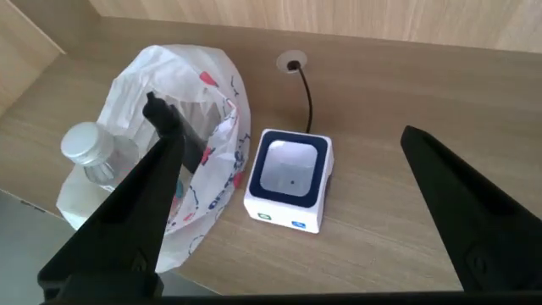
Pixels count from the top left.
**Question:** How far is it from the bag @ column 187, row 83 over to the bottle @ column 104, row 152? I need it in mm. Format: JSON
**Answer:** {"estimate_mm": 213}

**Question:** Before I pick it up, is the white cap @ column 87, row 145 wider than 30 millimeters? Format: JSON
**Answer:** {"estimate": true}

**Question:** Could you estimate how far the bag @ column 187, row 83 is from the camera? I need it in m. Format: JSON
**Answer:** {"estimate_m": 0.449}

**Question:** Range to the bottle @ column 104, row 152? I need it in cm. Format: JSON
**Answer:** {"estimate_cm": 27.0}

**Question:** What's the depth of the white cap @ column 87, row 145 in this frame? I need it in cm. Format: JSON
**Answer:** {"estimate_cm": 26.1}

